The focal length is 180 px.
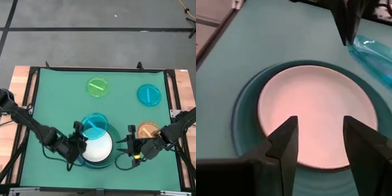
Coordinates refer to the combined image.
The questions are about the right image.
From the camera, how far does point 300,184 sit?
0.767 ft

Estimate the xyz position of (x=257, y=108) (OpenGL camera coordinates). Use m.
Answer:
(-0.052, -0.015, -0.262)

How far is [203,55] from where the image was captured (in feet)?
1.142

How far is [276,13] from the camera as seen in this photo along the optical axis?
47.4 cm

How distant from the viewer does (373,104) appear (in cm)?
29.8

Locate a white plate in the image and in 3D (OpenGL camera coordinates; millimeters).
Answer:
(314, 111), at (32, -21, -284)

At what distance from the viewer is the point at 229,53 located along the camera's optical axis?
36.4cm

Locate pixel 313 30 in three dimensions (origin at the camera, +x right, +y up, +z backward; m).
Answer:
(0.050, 0.173, -0.456)

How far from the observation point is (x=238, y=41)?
0.387m

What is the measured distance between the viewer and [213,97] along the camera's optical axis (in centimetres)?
29.8

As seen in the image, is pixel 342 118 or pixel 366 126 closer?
pixel 366 126

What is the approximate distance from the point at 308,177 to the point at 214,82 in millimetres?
221

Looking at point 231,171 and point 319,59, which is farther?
point 319,59

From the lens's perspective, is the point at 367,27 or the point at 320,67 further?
the point at 367,27

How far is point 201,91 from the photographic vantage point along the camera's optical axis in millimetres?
300

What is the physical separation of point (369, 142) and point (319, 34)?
422 millimetres

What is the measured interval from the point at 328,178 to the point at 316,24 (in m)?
0.384

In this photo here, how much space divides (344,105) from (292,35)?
0.228m
